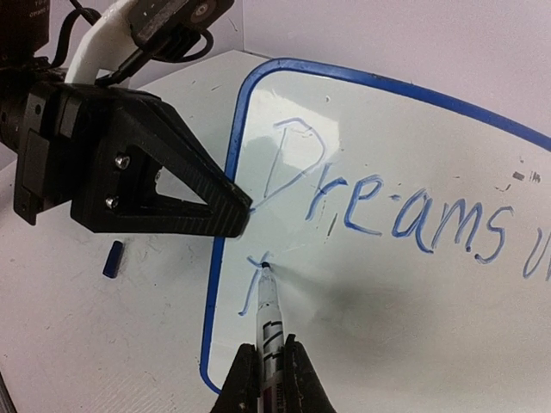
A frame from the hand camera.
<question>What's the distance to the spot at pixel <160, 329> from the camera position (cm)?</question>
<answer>23.7 cm.</answer>
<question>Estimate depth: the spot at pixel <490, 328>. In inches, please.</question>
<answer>4.5 in.</answer>
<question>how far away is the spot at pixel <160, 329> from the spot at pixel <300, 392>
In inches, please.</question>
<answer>8.4 in.</answer>
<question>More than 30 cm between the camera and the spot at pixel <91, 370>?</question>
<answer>No.</answer>
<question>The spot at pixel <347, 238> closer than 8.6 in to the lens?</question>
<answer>Yes.</answer>
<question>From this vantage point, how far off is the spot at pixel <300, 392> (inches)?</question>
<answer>2.5 in.</answer>
